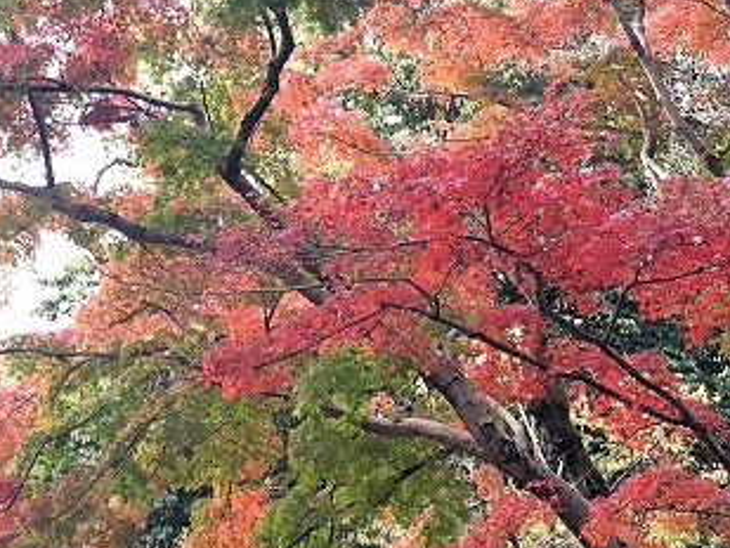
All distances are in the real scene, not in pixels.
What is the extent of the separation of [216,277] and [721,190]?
329 centimetres

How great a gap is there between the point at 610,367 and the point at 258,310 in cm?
252

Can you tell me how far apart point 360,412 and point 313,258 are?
1588 mm

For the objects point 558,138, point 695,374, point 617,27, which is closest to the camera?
point 558,138

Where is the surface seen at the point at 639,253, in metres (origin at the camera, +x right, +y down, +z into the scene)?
(1.47, -0.11, 7.14)

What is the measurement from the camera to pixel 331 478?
9188mm

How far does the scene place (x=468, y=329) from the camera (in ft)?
24.8

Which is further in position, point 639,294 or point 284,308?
point 284,308

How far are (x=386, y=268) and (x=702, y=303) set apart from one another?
1.94 meters

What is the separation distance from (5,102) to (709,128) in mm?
6230

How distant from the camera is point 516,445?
857 cm

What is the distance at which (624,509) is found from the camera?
762 centimetres

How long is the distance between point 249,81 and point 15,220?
2024mm

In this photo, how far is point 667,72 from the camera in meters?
12.6

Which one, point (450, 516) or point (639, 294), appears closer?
point (639, 294)

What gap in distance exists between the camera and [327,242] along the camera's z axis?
804 cm

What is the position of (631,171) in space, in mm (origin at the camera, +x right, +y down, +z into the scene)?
(3270, -1259, 16359)

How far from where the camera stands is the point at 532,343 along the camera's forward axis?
8.06m

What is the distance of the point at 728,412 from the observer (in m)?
18.1

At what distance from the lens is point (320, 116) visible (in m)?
10.9

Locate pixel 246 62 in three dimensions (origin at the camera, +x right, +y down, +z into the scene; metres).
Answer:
(-0.86, -1.53, 9.44)

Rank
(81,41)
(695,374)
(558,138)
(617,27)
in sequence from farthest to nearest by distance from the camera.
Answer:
1. (695,374)
2. (617,27)
3. (81,41)
4. (558,138)
